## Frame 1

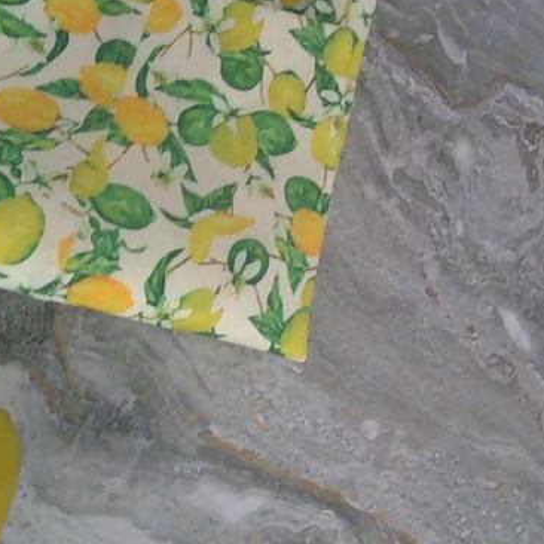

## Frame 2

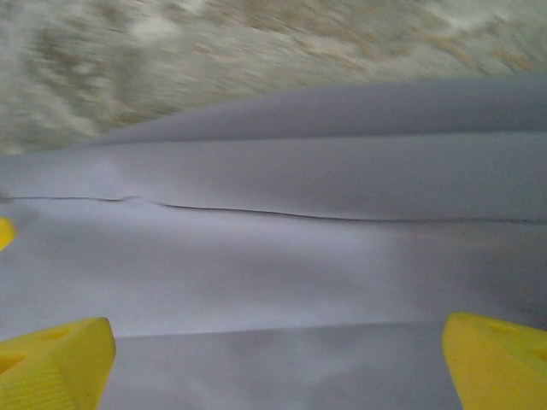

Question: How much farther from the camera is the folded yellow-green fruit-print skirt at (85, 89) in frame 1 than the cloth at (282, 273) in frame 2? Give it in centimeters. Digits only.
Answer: 7.9

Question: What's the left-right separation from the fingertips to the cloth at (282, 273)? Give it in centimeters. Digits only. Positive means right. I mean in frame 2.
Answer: 0.3

